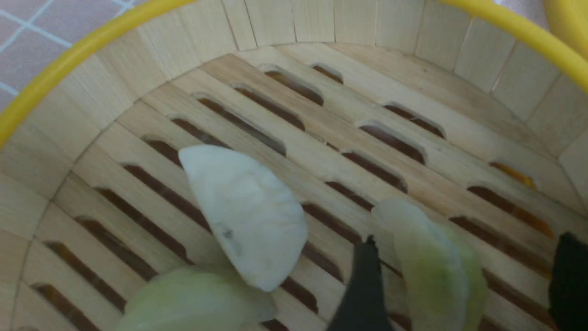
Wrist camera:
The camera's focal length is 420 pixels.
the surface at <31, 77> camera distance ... 9.7 in
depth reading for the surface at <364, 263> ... 4.0 in
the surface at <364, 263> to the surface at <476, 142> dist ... 4.6 in
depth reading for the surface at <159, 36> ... 8.1 in
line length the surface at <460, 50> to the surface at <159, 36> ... 5.8 in
